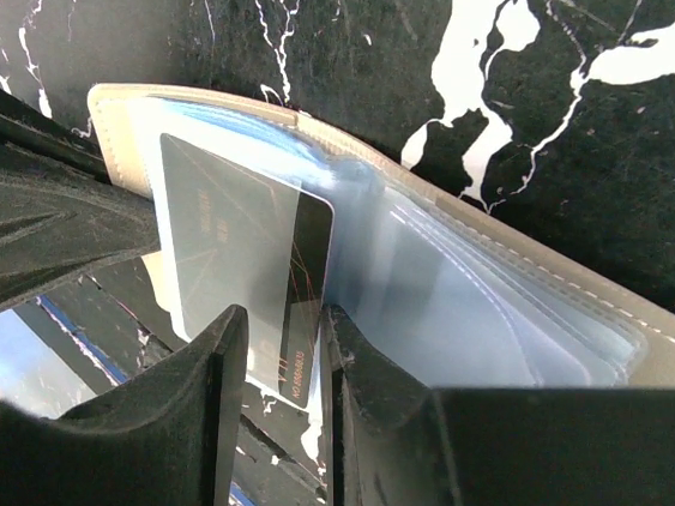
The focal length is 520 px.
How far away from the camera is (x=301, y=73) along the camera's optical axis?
0.124m

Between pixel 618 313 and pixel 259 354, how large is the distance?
103 millimetres

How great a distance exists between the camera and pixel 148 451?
5.5 centimetres

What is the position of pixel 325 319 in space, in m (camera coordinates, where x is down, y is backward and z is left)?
(0.017, -0.132, 0.003)

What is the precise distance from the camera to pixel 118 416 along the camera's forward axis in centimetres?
6.8

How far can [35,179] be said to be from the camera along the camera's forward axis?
13.2cm

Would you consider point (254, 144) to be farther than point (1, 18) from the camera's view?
No

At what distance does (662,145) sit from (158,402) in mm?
91

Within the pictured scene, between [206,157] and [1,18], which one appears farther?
[1,18]

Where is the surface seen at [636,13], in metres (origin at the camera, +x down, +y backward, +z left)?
(-0.037, -0.082, -0.046)

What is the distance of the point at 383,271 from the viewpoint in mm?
130

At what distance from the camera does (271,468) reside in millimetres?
242

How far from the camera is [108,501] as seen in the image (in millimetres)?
51

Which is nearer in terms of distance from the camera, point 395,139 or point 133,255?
point 395,139

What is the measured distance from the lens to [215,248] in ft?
0.492

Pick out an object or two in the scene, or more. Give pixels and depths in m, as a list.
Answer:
- card [231,227]: 0.142 m
- table [542,82]: 0.094 m
- open holder [542,323]: 0.110 m

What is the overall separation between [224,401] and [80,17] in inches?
5.43

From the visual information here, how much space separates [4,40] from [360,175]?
17.7 cm
